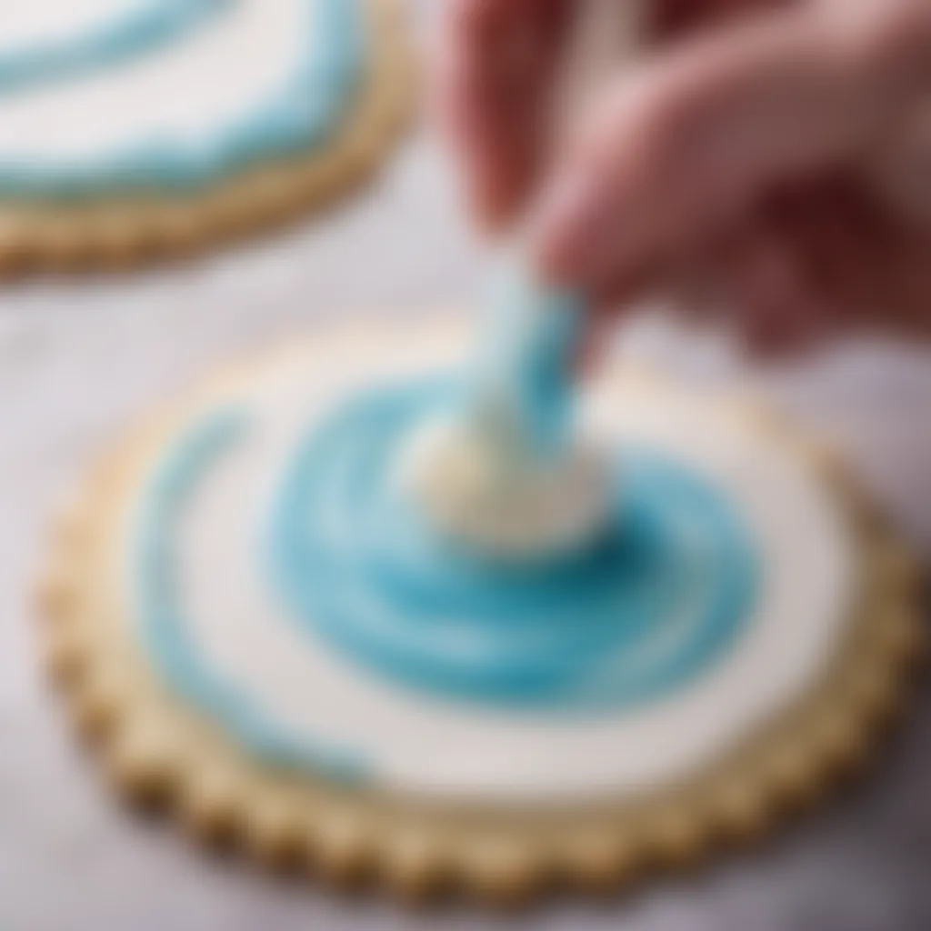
When the round sugar cookie @ (530, 690) is compared to the white icing dollop @ (504, 489), the one with the greater longest dimension is the round sugar cookie.
From the lens, the round sugar cookie @ (530, 690) is about 260 mm away.
Seen from the camera, the white icing dollop @ (504, 489) lies at a depth of 269 mm.
